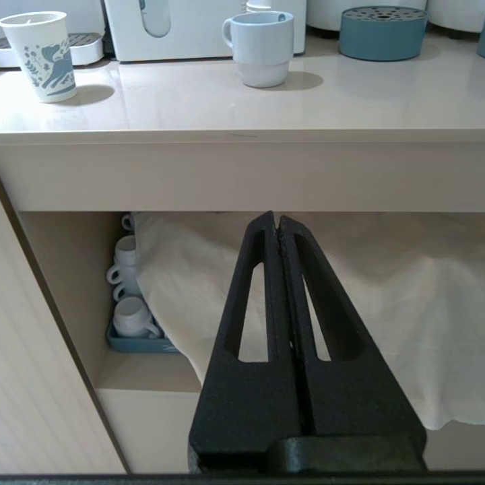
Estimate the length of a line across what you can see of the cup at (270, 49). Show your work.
Real size: about 7.3 cm
Endpoints: (232, 49), (293, 49)
Size in pixels = 293 - 232 = 61 px
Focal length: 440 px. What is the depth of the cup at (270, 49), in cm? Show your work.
Distance from the camera = focal length * real size / size in pixels = 440 * 7.3 / 61 = 52.7 cm
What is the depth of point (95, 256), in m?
0.782
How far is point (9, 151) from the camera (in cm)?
48.7
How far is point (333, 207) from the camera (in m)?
0.507
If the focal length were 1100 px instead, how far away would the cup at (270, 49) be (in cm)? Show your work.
Distance from the camera = focal length * real size / size in pixels = 1100 * 7.3 / 61 = 131.6 cm
